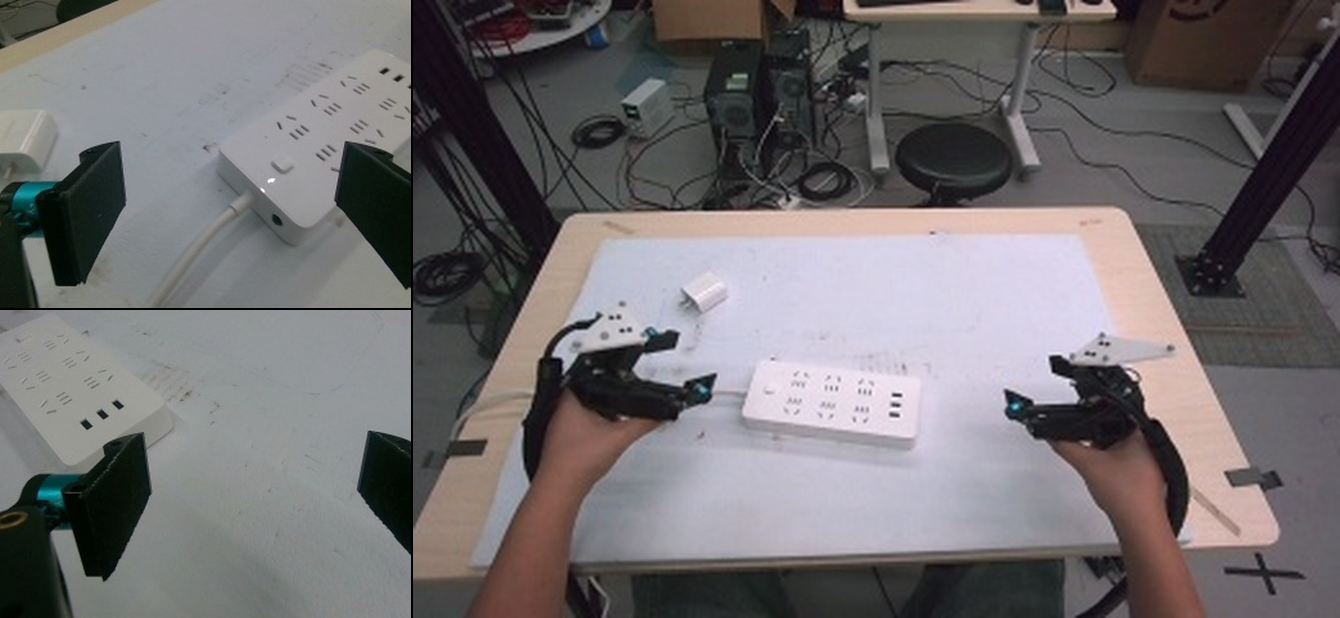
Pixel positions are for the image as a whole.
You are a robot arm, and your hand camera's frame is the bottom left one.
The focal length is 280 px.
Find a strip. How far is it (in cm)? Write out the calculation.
Position in the image: (69, 390)
Edge pixels: (28, 420), (114, 359)
Span in the image = sqrt((114 - 28)^2 + (420 - 359)^2) = 105 px
True span: about 8.8 cm
Depth = focal length * true span / span in the image = 280 * 8.8 / 105 = 23.5 cm
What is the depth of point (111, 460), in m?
0.084
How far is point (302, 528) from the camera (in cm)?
18.6
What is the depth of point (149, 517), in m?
0.196
